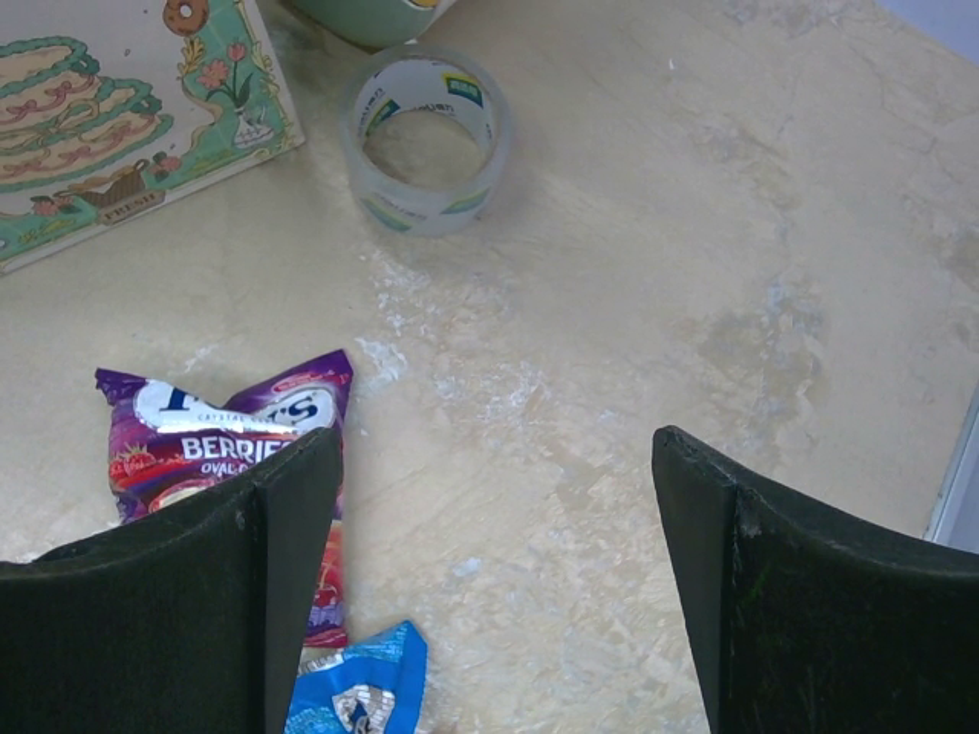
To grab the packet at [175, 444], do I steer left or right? left
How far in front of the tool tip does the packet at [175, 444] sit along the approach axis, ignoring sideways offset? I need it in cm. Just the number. 6.5
